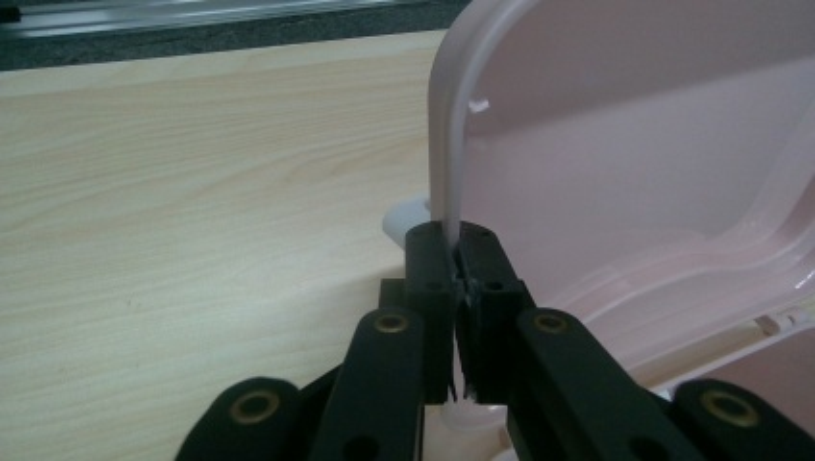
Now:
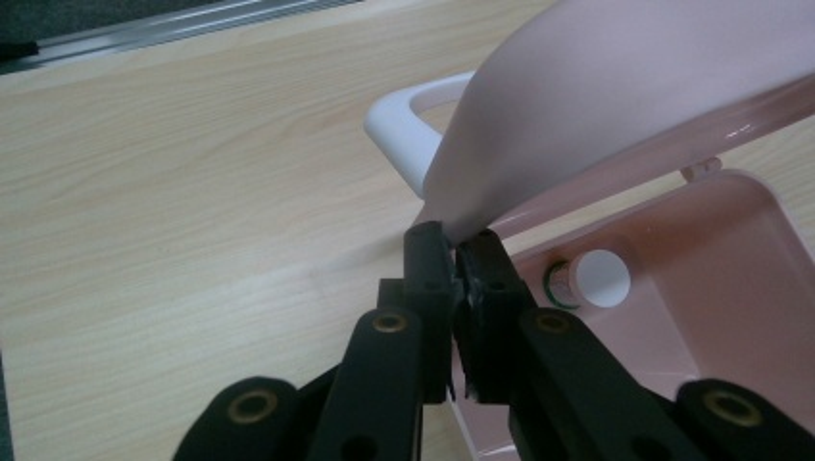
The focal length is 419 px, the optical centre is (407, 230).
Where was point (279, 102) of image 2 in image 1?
[285, 141]
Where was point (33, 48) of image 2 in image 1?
[15, 15]
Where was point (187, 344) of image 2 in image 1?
[148, 420]
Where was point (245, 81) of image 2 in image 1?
[248, 112]
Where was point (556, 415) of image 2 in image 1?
on the gripper
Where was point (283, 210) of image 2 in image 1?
[277, 268]
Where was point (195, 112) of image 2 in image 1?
[187, 142]
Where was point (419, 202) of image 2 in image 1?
hidden
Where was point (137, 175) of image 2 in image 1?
[111, 211]
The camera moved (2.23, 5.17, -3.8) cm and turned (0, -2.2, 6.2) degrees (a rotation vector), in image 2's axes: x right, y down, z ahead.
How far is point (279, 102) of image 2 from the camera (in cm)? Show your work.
In image 1: (285, 141)
Lens distortion: small
With the camera's turn undone = (285, 141) rotated by (0, 2.2, -6.2) degrees = (293, 155)
Shift in y = 155 - 102 = 53 px
Pixels from centre = 155 - 230 = -75 px
Depth = (focal length · move down - pixels from centre · move ahead) / shift = (419 · 5.17 - (-75) · (-3.8)) / 53 = (2166.23 - 285) / 53 = 1881.23 / 53 = 35.5 cm
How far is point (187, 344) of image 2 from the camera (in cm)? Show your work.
In image 1: (148, 420)
Lens distortion: small
With the camera's turn undone = (148, 420) rotated by (0, 2.2, -6.2) degrees = (191, 441)
Shift in y = 441 - 344 = 97 px
Pixels from centre = 441 - 230 = 211 px
Depth = (focal length · move down - pixels from centre · move ahead) / shift = (419 · 5.17 - 211 · (-3.8)) / 97 = (2166.23 - (-801.8)) / 97 = 2968.03 / 97 = 30.6 cm
